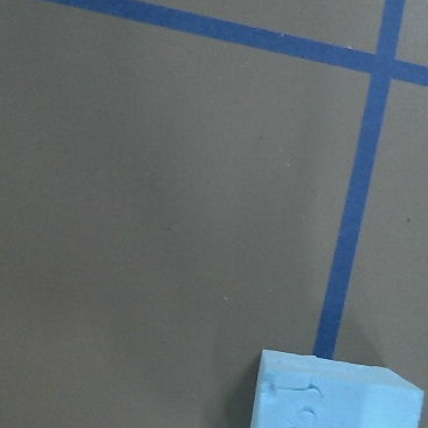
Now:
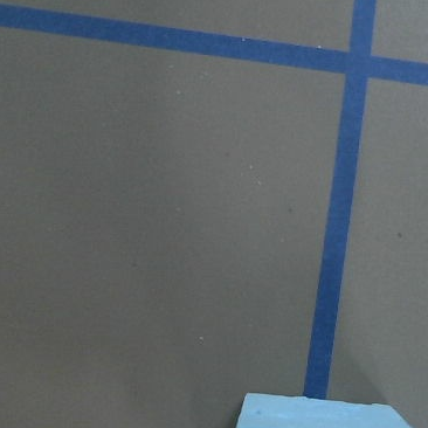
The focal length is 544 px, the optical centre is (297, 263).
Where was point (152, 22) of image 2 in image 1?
[202, 13]
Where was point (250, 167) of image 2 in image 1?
[280, 150]
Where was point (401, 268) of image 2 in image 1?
[407, 250]
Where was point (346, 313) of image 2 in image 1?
[356, 286]
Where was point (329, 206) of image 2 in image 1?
[347, 190]
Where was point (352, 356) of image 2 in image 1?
[358, 324]
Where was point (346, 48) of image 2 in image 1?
[374, 51]
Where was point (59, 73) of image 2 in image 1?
[114, 51]
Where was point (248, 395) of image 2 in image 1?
[264, 352]
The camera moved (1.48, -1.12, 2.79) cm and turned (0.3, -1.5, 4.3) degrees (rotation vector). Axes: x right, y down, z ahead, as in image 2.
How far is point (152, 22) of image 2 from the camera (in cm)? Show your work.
Same point in image 1: (202, 13)
Lens distortion: small
With the camera's turn undone = (202, 13) rotated by (-0.3, 1.5, -4.3) degrees = (199, 25)
Shift in x = 199 − 152 = 47 px
Pixels from centre = 199 − 297 = -98 px
Depth = (focal length × move right − pixels from centre × move ahead) / shift = (544 × 1.48 − (-98) × 2.79) / 47 = (805.12 − (-273.42)) / 47 = 1078.54 / 47 = 22.9 cm
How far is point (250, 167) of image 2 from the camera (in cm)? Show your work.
Same point in image 1: (280, 150)
Lens distortion: small
With the camera's turn undone = (280, 150) rotated by (-0.3, 1.5, -4.3) degrees = (286, 154)
Shift in x = 286 − 250 = 36 px
Pixels from centre = 286 − 297 = -11 px
Depth = (focal length × move right − pixels from centre × move ahead) / shift = (544 × 1.48 − (-11) × 2.79) / 36 = (805.12 − (-30.69)) / 36 = 835.81 / 36 = 23.2 cm
